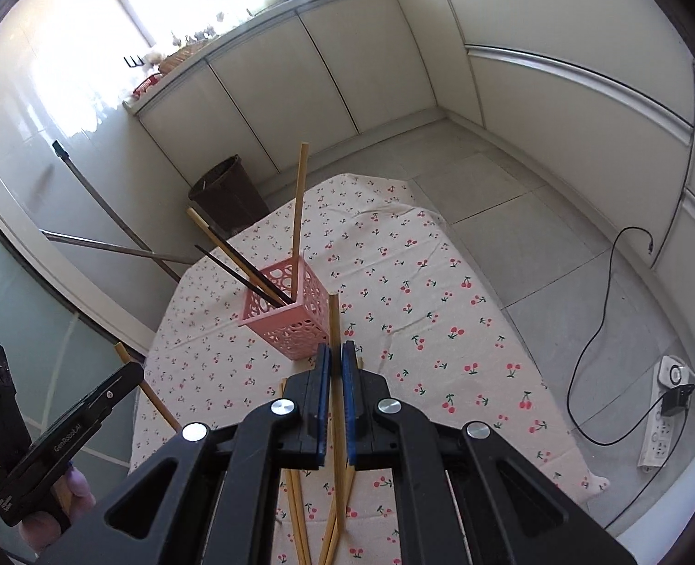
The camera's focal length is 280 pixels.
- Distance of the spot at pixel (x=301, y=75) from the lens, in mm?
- It's roughly 906 mm from the lens.
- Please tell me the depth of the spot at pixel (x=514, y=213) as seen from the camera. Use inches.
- 26.5 in, roughly.
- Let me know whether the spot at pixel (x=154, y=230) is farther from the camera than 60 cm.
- Yep.
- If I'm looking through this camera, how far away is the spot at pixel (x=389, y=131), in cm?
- Around 117.3 cm.
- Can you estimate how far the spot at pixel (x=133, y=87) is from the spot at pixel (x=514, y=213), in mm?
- roughly 1654 mm
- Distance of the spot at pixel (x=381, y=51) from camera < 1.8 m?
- Yep.
